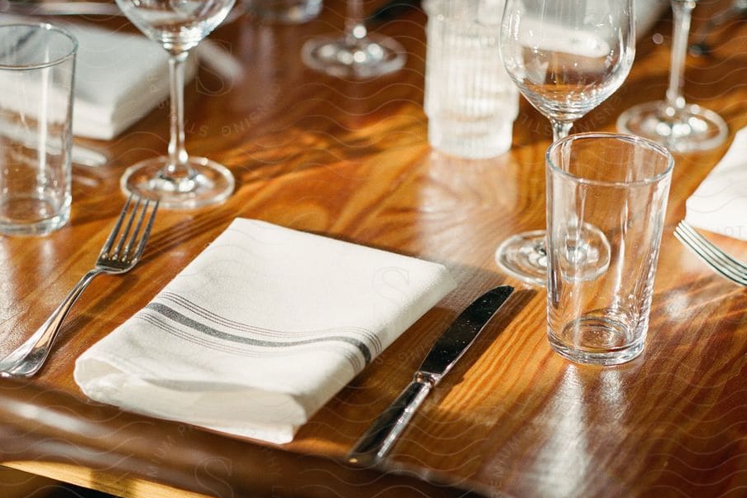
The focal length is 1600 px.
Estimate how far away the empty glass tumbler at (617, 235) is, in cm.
93.8
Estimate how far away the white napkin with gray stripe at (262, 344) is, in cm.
93.3
